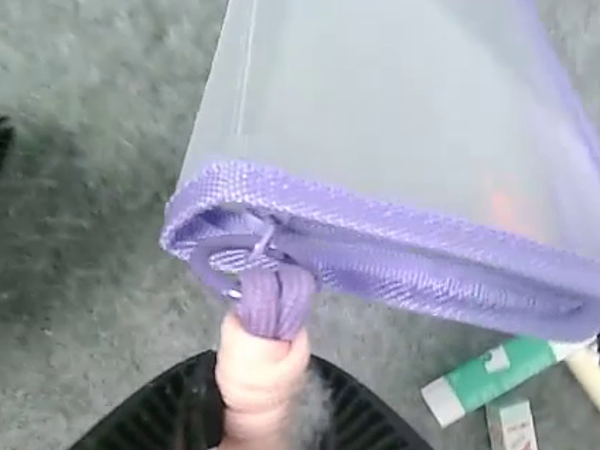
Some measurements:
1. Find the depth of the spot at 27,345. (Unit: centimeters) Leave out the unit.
26.7
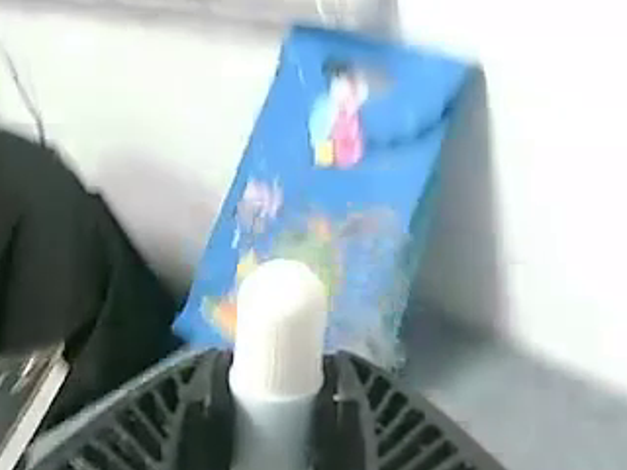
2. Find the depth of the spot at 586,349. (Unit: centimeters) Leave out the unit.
62.3
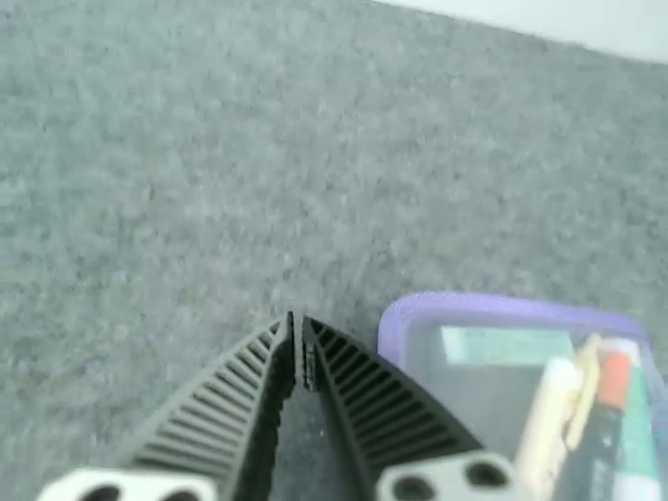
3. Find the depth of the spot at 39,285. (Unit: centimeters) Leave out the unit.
19.4
